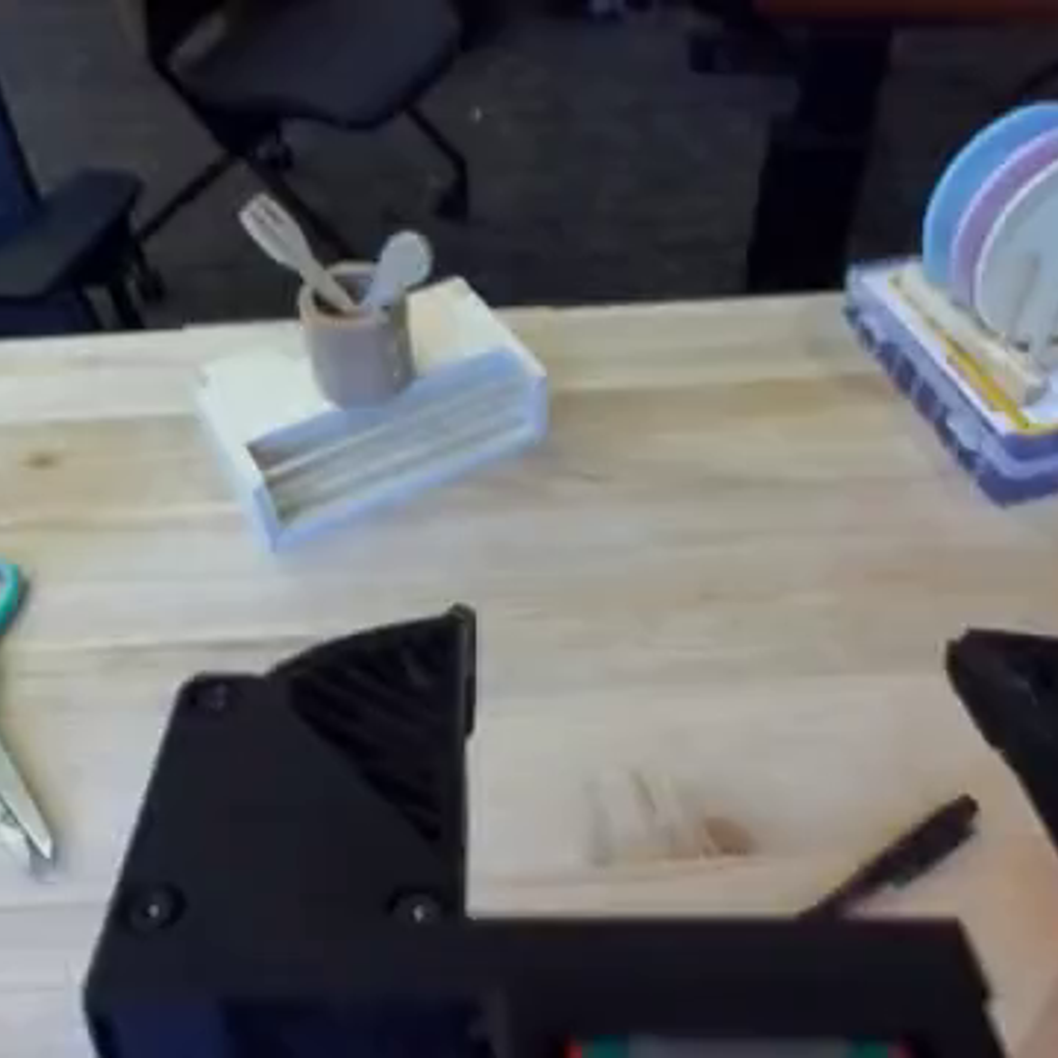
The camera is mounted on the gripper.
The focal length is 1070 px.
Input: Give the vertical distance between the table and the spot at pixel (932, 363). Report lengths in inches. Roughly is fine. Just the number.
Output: 1
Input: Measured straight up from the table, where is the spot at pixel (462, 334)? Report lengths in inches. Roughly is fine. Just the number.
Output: 2
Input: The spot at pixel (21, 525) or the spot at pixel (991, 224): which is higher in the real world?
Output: spot at pixel (991, 224)
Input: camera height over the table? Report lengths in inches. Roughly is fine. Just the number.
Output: 18
